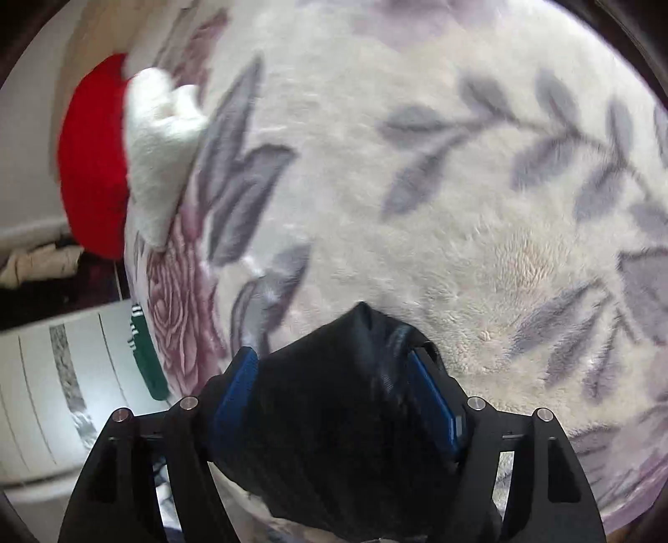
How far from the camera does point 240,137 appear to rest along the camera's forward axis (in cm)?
24.6

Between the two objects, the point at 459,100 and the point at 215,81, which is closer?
the point at 459,100

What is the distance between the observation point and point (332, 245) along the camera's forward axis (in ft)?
0.658

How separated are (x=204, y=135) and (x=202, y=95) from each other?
0.100 metres

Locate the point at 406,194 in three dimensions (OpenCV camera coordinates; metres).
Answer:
(0.048, -0.059, 0.159)

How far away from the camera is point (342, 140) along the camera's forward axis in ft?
0.581

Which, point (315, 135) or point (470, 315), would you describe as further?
point (315, 135)

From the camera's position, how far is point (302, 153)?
0.662ft

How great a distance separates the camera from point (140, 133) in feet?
0.779

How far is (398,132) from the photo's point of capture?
15.2cm

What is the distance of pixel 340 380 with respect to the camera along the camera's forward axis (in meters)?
0.206

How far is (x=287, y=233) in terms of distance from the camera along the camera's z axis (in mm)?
226

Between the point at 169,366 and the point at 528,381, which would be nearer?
the point at 528,381

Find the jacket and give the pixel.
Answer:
(334, 409)

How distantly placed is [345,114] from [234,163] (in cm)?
15.0

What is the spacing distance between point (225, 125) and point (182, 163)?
9.1cm

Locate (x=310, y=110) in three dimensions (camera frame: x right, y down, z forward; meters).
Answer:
(-0.020, -0.151, 0.188)

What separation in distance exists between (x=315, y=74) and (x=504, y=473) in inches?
14.79
